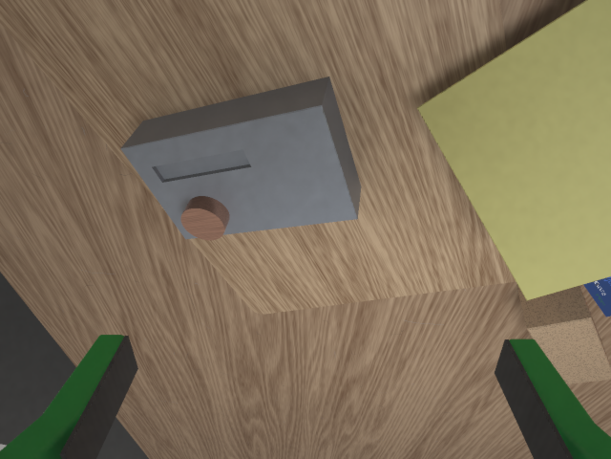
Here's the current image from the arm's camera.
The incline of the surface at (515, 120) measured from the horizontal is 28 deg.
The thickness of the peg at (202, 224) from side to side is 27 millimetres.
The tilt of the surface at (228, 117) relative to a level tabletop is 90 deg.
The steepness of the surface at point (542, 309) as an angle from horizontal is 90 deg.
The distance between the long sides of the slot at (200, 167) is 12 millimetres.
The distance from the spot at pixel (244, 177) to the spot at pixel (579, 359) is 265 millimetres.
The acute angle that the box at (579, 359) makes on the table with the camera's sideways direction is 55 deg.
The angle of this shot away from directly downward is 46 deg.
